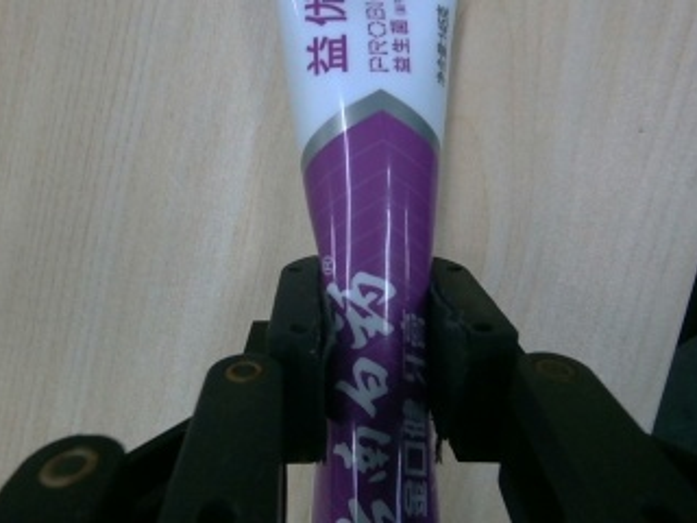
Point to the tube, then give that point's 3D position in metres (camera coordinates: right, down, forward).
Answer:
(373, 208), at (0.004, -0.009, 0.076)

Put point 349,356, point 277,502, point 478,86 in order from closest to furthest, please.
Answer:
point 277,502, point 349,356, point 478,86

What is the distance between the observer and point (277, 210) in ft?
0.386

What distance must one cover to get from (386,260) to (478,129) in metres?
0.057

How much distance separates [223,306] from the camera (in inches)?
4.69

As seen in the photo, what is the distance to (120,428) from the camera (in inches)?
4.77

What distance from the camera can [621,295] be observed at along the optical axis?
117mm

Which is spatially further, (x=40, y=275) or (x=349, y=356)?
(x=40, y=275)

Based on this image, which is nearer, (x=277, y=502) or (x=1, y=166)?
(x=277, y=502)

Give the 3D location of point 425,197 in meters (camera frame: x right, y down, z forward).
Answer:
(0.013, -0.011, 0.079)

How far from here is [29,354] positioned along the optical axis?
12.1 cm

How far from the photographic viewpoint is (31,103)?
0.386 feet

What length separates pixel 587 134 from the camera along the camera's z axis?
115mm

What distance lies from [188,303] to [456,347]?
75 millimetres

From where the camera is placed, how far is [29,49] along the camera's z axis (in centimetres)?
11.7

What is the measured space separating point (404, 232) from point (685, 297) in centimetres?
8.4

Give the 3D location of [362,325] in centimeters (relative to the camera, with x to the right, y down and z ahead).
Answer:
(0.2, 1.0, 7.3)
